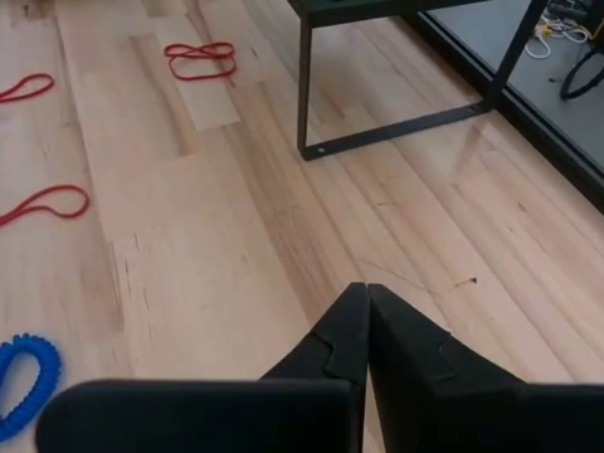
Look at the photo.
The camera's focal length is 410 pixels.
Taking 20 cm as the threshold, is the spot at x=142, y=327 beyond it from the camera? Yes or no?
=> yes
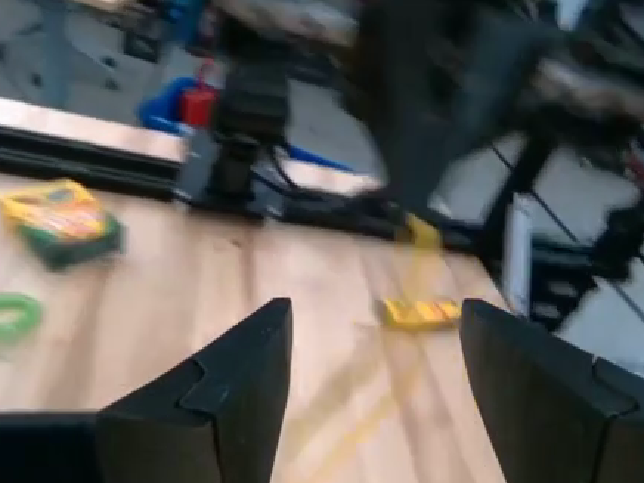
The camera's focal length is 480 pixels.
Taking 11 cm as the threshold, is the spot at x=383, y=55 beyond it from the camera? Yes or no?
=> yes
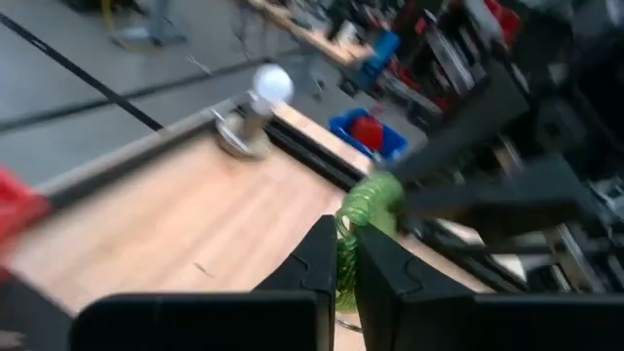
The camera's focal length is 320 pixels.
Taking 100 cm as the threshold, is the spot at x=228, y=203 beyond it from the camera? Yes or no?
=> no
